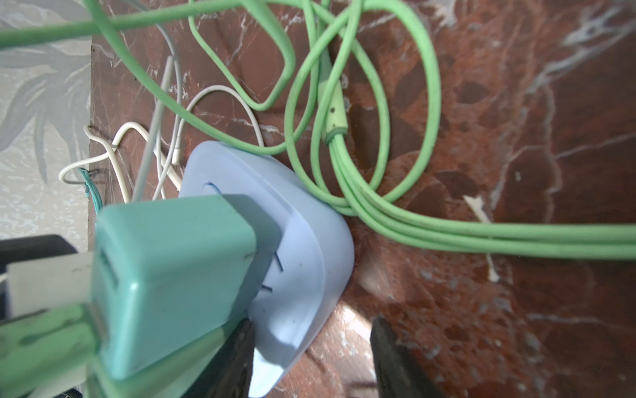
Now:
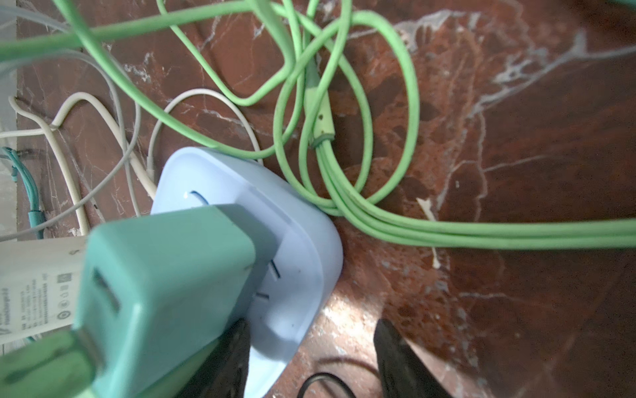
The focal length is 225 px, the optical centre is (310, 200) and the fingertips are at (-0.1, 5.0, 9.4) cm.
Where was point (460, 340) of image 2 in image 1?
[533, 377]
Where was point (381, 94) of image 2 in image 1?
[414, 79]
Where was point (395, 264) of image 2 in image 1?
[439, 275]
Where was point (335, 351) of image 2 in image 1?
[369, 375]
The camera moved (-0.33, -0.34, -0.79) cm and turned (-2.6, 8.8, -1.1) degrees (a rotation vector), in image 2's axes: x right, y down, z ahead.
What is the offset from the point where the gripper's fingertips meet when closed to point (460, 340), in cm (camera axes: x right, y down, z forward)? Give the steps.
Same point in image 1: (533, 377)
Lens distortion: small
With the camera's turn undone = (533, 377) rotated by (2.6, -8.8, 1.1) degrees = (465, 345)
Shift in x = 465 - 460 = 5 px, too small to triangulate
Depth ≈ 8.8 cm
Right of the camera ≈ 6.0 cm
Down from the camera ≈ 5.2 cm
Offset = (right, down, depth) - fingertips = (6.0, 5.2, 8.8) - (-0.1, 5.0, 9.4) = (6.1, 0.2, -0.6) cm
Between the fingers? no
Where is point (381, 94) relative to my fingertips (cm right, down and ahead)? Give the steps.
Same point in image 1: (414, 79)
Lens distortion: small
With the camera's turn undone = (414, 79) rotated by (2.6, -8.8, 1.1) degrees = (379, 75)
Shift in y = 75 - 94 = -19 px
Pixels from centre = 75 - 200 = -125 px
Depth = (focal length × move down - pixels from centre × move ahead) / shift = (225 × (-0.34) - (-125) × (-0.79)) / (-19) = (-76.5 - 98.75) / (-19) = -175.25 / (-19) = 9.2 cm
Right of the camera ≈ 2.9 cm
Down from the camera ≈ -4.1 cm
Offset = (right, down, depth) - fingertips = (2.9, -4.1, 9.2) - (-0.1, 5.0, 9.4) = (3.0, -9.1, -0.2) cm
Between the fingers? no
